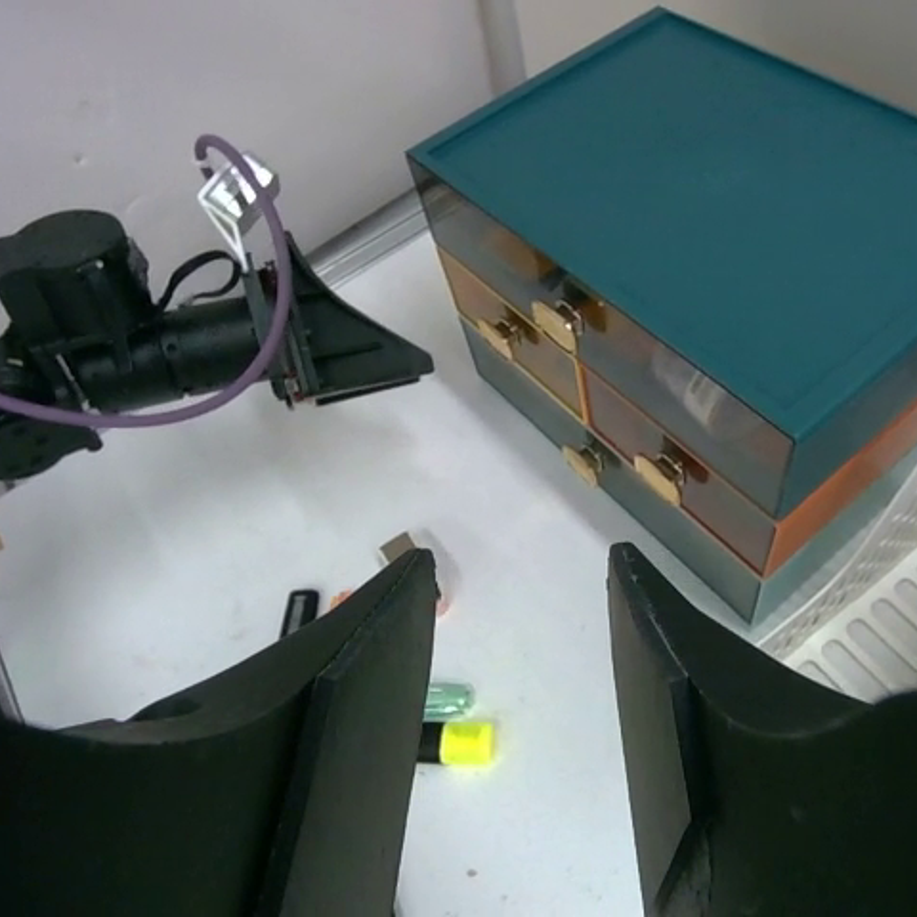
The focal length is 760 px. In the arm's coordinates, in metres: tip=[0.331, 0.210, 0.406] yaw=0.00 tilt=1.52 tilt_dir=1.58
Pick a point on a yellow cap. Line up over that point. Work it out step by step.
Yellow cap: at (465, 744)
Spot straight below the gripper: (609, 871)
Offset right in the image ≈ -0.089 m
Offset up in the image ≈ 0.074 m
Image right, in the arm's axes = (cos(yaw), sin(yaw)) = (cos(0.00), sin(0.00)) = (1.000, 0.000)
Image up, in the arm's axes = (-sin(yaw), cos(yaw)) = (0.000, 1.000)
Move = offset right × image right + offset up × image up = -0.089 × (1.000, 0.000) + 0.074 × (0.000, 1.000) = (-0.089, 0.074) m
Goal = tip + move = (0.331, 0.210) + (-0.089, 0.074) = (0.242, 0.284) m
Distance to move = √((-0.089)² + 0.074²) = 0.116 m
Lined up already (within 0.02 m)? 0.116 ≥ 0.02, so no
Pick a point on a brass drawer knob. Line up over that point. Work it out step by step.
Brass drawer knob: at (661, 472)
Spot straight below the gripper: (609, 871)
Offset right in the image ≈ 0.048 m
Offset up in the image ≈ 0.194 m
Image right, in the arm's axes = (cos(yaw), sin(yaw)) = (cos(0.00), sin(0.00)) = (1.000, 0.000)
Image up, in the arm's axes = (-sin(yaw), cos(yaw)) = (0.000, 1.000)
Move = offset right × image right + offset up × image up = 0.048 × (1.000, 0.000) + 0.194 × (0.000, 1.000) = (0.048, 0.194) m
Goal = tip + move = (0.331, 0.210) + (0.048, 0.194) = (0.379, 0.404) m
Distance to move = √(0.048² + 0.194²) = 0.200 m
Lined up already (within 0.02 m)? 0.200 ≥ 0.02, so no
